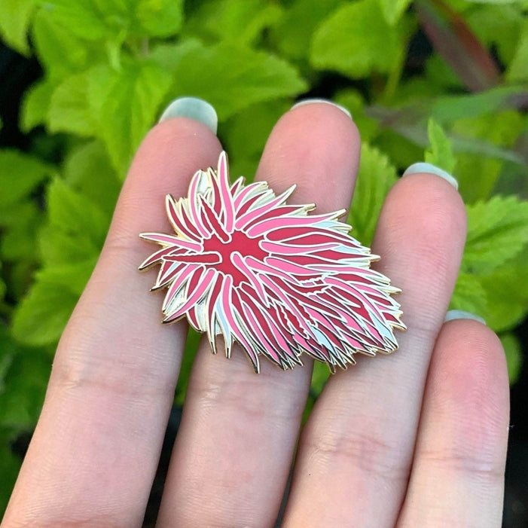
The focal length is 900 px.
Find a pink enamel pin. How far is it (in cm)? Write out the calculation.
Position in the image: (270, 276)
Edge pixels: (141, 233), (395, 337)
Size in pixels = sqrt((395 - 141)**2 + (337 - 233)**2) = 274 px
True size ~ 4.4 cm
Distance from the camera = focal length * true size / size in pixels = 900 * 4.4 / 274 = 14.5 cm
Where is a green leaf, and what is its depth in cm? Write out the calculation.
Position in the image: (227, 74)
Edge pixels: (152, 57), (306, 87)
Size in pixels = sqrt((306 - 152)**2 + (87 - 57)**2) = 157 px
True size ~ 2.8 cm
Distance from the camera = focal length * true size / size in pixels = 900 * 2.8 / 157 = 16.1 cm
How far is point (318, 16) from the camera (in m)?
0.18
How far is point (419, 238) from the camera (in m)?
0.14
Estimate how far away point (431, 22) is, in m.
0.18
